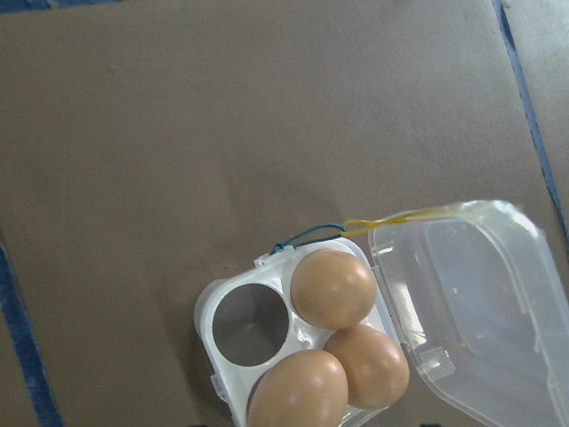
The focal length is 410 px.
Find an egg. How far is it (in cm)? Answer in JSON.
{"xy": [303, 391], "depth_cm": 18.7}
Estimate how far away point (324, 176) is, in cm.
27.4
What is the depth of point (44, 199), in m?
0.212
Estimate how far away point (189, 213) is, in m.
0.238
